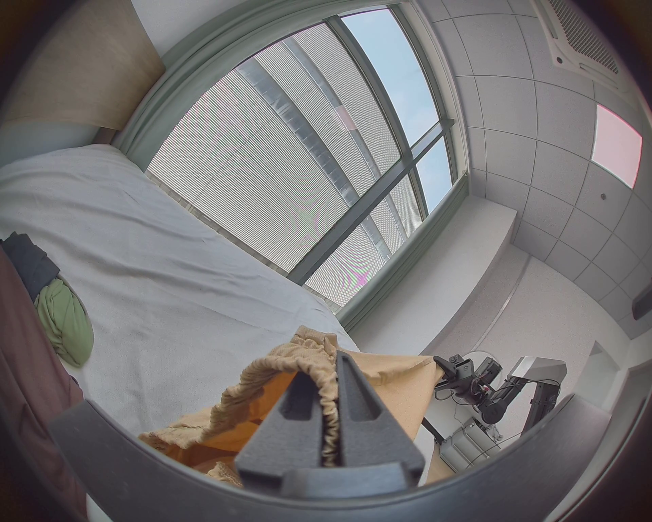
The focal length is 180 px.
Query: At what distance from the camera does the surface at column 291, row 126 appear?
Result: The camera is separated from the surface at column 291, row 126 by 1.00 meters.
Query: Depth-wise, which is further back, the surface at column 455, row 327 or the surface at column 411, row 165?
Result: Of the surface at column 455, row 327 and the surface at column 411, row 165, the one with the larger depth is the surface at column 455, row 327.
Query: For the log: distance between the surface at column 291, row 126 and the surface at column 455, row 327?
Result: The distance separating the surface at column 291, row 126 and the surface at column 455, row 327 is roughly 2.89 meters.
Query: Can you tell how far the surface at column 422, row 183 is from the camera?
Result: The distance from the camera to the surface at column 422, row 183 is 1.83 meters.
Query: How much distance separates the camera from the surface at column 426, row 196?
Result: The surface at column 426, row 196 sits 1.97 meters from the camera.
Query: Tell me how far into the scene the surface at column 207, row 166 sits, measured from the camera.
Result: The depth of the surface at column 207, row 166 is 0.87 meters.
